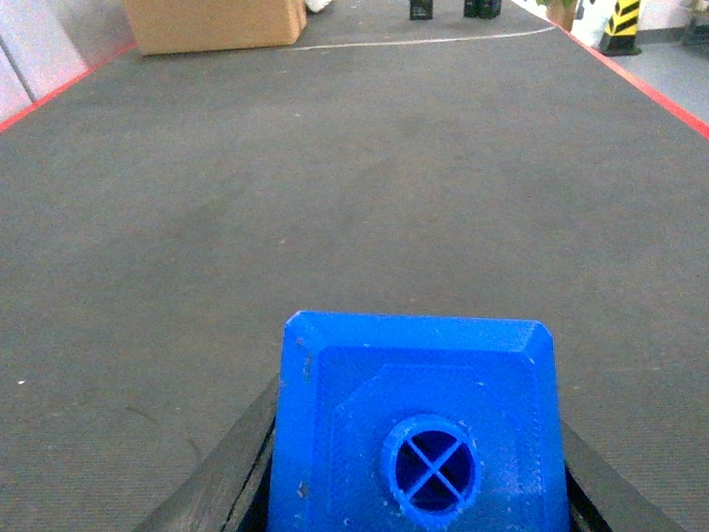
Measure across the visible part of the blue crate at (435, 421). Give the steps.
Real size ≈ 4.3 cm
Edge pixels: (276, 421), (558, 421)
Apparent size = 558 − 276 = 282 px
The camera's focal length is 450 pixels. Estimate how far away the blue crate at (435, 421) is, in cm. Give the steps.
Depth = focal length × real size ÷ apparent size = 450 × 4.3 ÷ 282 = 6.9 cm
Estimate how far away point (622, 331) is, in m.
0.392
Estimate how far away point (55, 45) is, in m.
1.117
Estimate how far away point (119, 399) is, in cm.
37.0
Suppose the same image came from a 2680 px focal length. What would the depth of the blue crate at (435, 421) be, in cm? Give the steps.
Depth = focal length × real size ÷ apparent size = 2680 × 4.3 ÷ 282 = 40.9 cm
